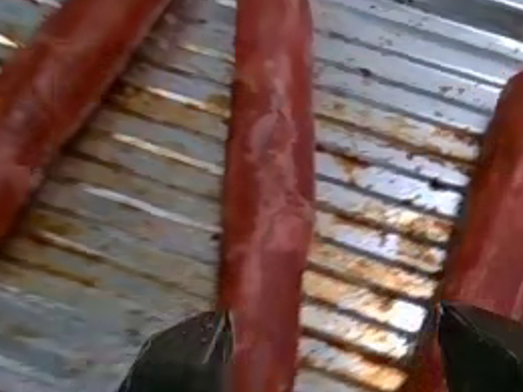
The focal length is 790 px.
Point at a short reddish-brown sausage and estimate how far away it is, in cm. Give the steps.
Position in the image: (268, 181)
Endpoints: (224, 197), (313, 200)
Apparent size = √((313 − 224)² + (200 − 197)²) = 89 px
Actual size ≈ 1.6 cm
Distance from the camera = focal length × actual size ÷ apparent size = 790 × 1.6 ÷ 89 = 14.2 cm
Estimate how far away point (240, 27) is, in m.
0.156
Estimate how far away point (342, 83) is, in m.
0.167
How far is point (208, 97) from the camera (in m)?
0.167
